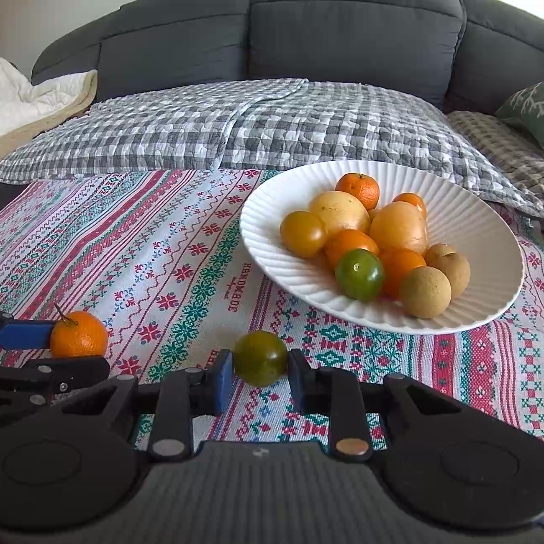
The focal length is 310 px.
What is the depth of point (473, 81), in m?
0.514
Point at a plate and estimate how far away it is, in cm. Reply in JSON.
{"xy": [461, 219], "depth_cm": 22.1}
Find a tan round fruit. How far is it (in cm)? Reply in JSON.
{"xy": [424, 288], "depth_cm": 13.5}
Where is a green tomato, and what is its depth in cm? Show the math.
Position in the image: (358, 273)
Opposite edges: (336, 265), (382, 282)
Size in pixels = sqrt((382 - 336)^2 + (282 - 265)^2) = 49 px
Real size ≈ 2.6 cm
Depth = focal length * real size / size in pixels = 310 * 2.6 / 49 = 16.4 cm
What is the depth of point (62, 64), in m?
0.862
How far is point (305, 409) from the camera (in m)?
0.094
